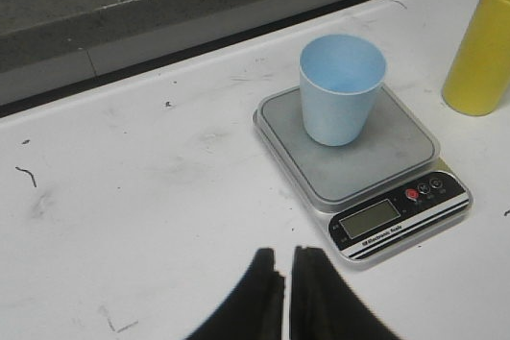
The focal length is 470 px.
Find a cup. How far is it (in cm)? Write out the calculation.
Position in the image: (342, 65)
Endpoints: (342, 35), (342, 144)
Size in the image = 144 - 35 = 109 px
Real size ≈ 9.8 cm
Distance = focal length × real size / size in the image = 470 × 9.8 / 109 = 42.3 cm
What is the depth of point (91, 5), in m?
0.467
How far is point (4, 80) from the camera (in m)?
0.476
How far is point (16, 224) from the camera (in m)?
0.428
